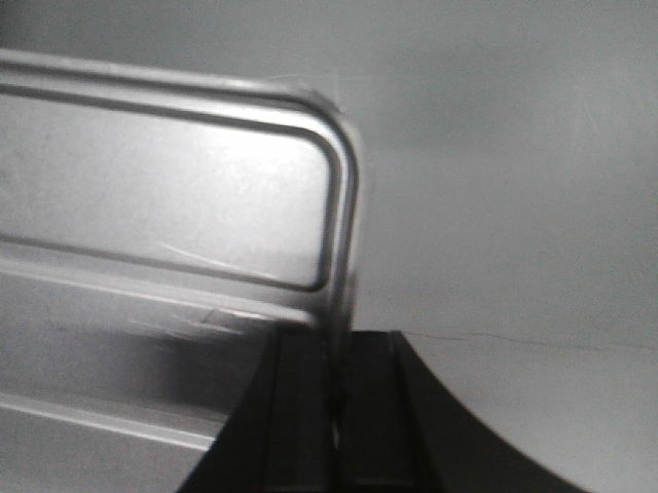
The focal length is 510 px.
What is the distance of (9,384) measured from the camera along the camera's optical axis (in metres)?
0.139

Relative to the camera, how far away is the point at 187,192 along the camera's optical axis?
0.124 metres

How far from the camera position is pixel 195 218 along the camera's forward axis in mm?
125

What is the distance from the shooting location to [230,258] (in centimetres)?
12.5

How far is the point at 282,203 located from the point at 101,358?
6.4 centimetres

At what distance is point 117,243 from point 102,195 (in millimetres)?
12

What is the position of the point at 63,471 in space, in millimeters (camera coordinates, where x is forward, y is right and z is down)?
(146, -76, 70)

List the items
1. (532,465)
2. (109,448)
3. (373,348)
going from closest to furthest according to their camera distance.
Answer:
(532,465) < (373,348) < (109,448)

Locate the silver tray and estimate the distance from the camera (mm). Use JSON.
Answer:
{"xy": [166, 194], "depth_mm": 124}

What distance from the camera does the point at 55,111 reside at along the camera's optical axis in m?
0.123

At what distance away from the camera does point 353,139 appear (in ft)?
0.380

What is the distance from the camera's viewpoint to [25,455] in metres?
0.147

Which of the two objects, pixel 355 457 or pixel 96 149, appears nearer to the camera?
pixel 355 457

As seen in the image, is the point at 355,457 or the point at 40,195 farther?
the point at 40,195

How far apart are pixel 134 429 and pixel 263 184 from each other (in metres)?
0.075

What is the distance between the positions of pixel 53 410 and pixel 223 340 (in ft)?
0.177

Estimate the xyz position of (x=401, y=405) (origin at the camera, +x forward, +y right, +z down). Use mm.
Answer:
(90, 13, 31)

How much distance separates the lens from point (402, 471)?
2.98 inches
